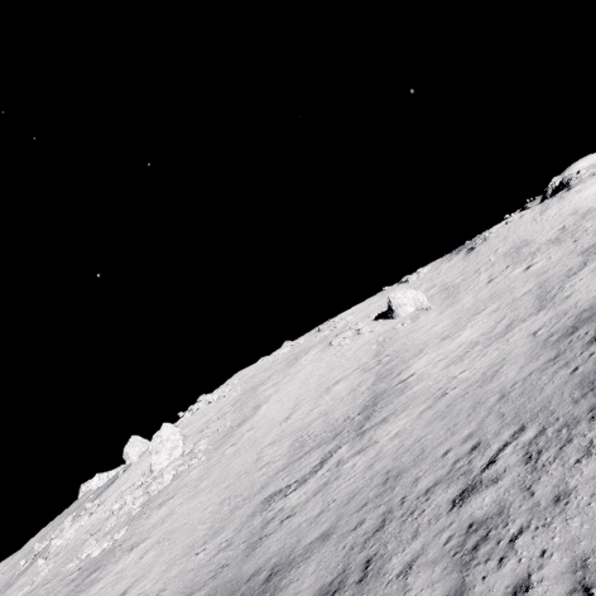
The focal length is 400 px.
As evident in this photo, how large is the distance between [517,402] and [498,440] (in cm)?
189

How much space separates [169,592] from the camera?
1578cm

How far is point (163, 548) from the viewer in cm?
2033

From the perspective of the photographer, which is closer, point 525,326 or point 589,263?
point 525,326

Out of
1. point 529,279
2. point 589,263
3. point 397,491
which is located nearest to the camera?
point 397,491

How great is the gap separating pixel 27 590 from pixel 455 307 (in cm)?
3606

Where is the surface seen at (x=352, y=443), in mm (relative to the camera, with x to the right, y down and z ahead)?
(2432, 6435, 18006)

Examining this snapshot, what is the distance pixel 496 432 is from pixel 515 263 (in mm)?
23411

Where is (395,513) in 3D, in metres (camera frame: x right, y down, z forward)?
(2.63, 5.77, 10.99)

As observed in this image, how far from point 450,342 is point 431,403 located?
713cm

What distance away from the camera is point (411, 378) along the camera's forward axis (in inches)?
847

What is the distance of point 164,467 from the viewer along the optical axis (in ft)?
106

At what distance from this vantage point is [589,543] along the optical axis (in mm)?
6374

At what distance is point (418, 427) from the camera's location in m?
15.4

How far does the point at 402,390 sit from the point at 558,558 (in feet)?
46.4

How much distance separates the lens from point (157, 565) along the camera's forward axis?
19.0 m

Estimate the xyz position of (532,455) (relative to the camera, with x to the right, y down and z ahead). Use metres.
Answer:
(5.43, 3.64, 9.45)

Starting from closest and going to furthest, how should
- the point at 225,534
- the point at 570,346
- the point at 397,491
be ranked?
the point at 397,491 < the point at 570,346 < the point at 225,534

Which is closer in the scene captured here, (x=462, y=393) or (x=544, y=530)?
(x=544, y=530)

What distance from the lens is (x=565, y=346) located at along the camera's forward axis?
13.7m

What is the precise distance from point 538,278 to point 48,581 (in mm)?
36565

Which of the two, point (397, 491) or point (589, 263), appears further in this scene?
point (589, 263)

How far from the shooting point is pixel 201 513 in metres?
21.5
